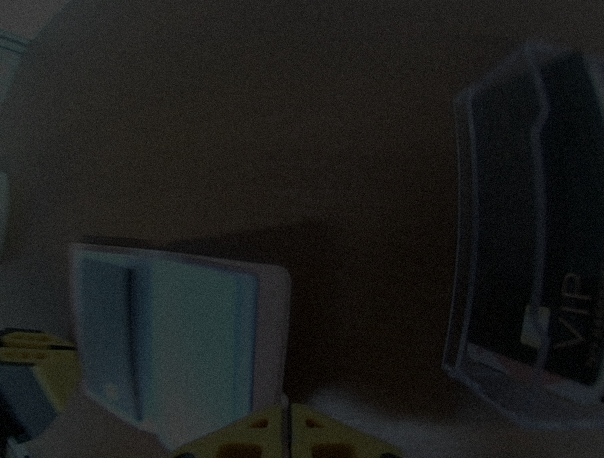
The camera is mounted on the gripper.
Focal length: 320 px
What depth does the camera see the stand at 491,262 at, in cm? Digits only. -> 9
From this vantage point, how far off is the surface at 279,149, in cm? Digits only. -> 13
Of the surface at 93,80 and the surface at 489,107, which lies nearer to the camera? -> surface at 489,107
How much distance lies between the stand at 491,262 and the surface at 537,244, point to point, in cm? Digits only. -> 2
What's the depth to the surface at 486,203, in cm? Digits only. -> 9
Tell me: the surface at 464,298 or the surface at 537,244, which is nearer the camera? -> surface at 537,244
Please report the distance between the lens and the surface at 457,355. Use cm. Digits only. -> 10
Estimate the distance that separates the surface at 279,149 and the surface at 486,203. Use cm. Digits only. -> 8
